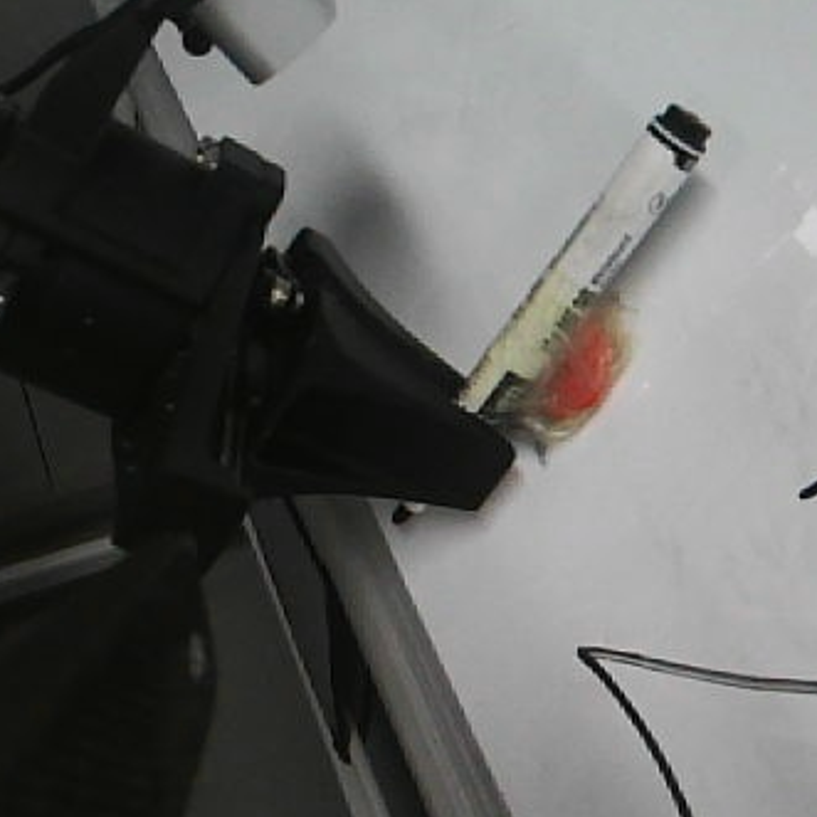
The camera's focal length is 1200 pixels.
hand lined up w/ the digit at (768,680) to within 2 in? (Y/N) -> N.
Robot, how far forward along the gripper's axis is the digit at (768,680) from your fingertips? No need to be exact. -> 12 cm.
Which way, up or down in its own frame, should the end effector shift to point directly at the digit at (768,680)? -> Down.
